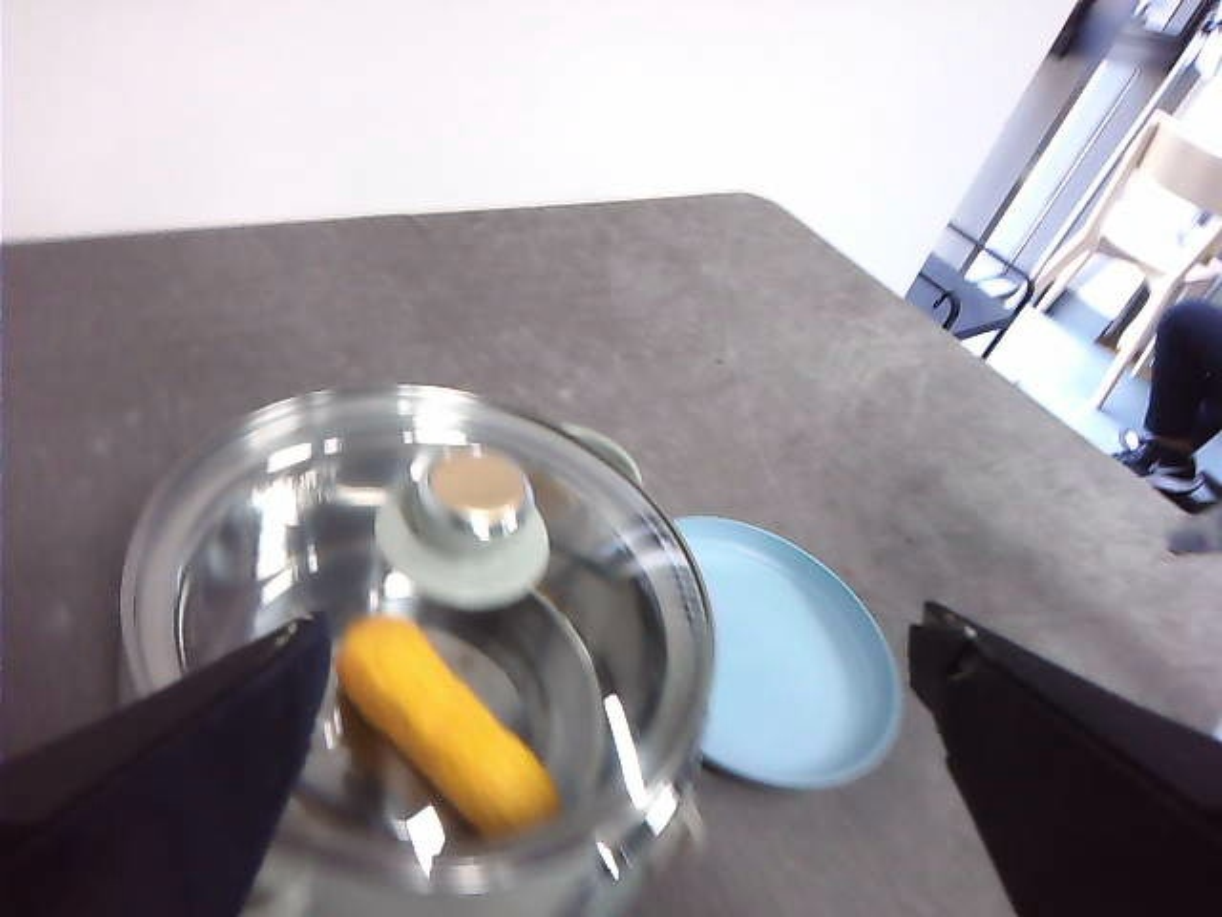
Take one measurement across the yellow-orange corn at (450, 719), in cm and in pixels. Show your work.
Actual size ~ 4.2 cm
Edges: (405, 761), (477, 695)
Size in pixels = sqrt((477 - 405)**2 + (761 - 695)**2) = 98 px
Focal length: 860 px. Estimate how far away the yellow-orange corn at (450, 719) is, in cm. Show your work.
Distance = focal length * actual size / size in pixels = 860 * 4.2 / 98 = 36.9 cm
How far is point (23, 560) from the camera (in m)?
0.47
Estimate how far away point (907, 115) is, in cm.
129.6
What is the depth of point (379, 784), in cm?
40.4
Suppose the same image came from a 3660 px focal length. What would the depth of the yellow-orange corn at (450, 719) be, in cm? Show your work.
Distance = focal length * actual size / size in pixels = 3660 * 4.2 / 98 = 156.9 cm
